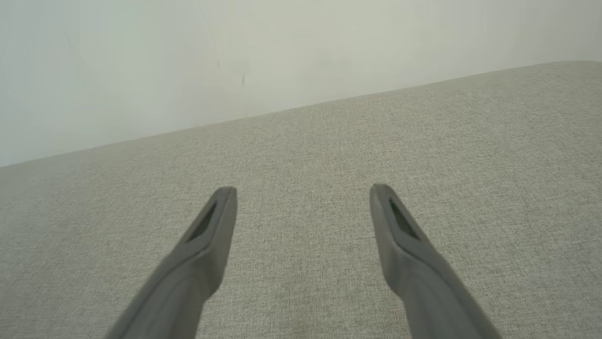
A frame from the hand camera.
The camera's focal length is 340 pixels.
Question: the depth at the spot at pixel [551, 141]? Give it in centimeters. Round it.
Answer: Estimated at 26 cm.

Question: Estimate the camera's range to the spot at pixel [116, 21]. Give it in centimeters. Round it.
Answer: 57 cm.

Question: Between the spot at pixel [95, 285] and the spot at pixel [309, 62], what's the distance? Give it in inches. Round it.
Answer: ~18 in

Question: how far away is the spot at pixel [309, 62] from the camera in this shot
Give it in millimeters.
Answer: 586 mm from the camera.

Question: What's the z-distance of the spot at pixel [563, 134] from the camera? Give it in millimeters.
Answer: The camera is 265 mm from the spot at pixel [563, 134].

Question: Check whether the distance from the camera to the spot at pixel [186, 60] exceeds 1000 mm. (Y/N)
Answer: N

